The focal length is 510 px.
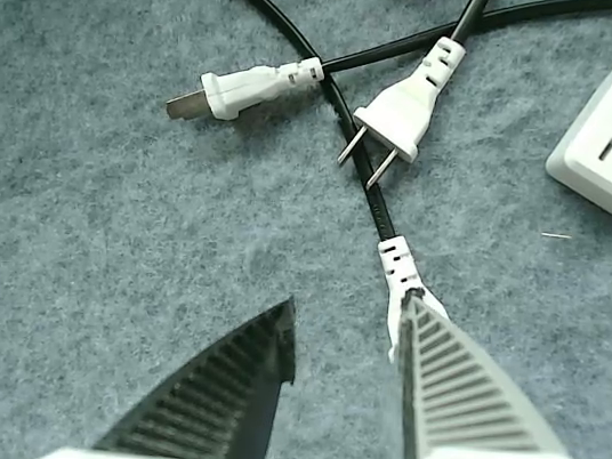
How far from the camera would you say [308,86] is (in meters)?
0.18

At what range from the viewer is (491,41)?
16.9 centimetres

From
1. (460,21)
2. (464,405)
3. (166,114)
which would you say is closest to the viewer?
(464,405)

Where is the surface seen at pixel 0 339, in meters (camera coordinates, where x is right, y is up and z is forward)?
(-0.121, -0.044, 0.206)

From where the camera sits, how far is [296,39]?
18.0cm

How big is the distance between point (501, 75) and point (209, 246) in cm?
11.5

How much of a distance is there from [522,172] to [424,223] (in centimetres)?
3.4

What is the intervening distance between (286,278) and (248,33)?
89 mm

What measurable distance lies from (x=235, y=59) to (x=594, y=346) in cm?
15.3

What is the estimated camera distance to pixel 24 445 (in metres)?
0.20

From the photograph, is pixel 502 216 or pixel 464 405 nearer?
pixel 464 405

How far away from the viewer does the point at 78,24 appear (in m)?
0.20

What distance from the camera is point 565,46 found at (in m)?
0.16

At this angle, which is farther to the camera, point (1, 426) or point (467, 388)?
point (1, 426)

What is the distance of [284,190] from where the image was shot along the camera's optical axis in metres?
0.18

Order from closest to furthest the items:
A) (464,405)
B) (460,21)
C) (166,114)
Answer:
(464,405) < (460,21) < (166,114)

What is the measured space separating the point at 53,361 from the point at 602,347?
0.637ft

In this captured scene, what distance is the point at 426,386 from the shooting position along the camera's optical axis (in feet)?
0.32

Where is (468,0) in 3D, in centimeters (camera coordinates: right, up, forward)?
(5.4, 7.5, 17.1)

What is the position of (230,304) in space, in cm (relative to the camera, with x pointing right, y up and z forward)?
(-2.7, -2.7, 18.5)

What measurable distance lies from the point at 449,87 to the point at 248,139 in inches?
2.81

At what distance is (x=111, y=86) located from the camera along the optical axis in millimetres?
199

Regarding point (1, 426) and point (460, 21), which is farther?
point (1, 426)
